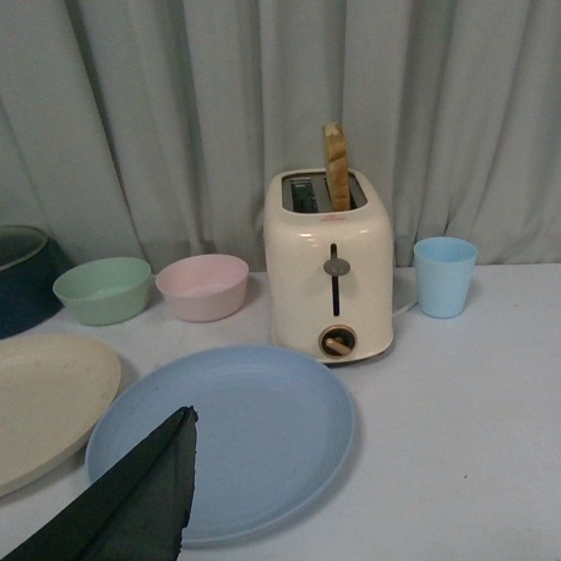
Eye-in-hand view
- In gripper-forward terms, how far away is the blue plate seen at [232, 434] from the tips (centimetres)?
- That'd be 24.8 centimetres.
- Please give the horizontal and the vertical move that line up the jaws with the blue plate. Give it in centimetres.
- 10.4 centimetres left and 26.0 centimetres down, then it's aligned.
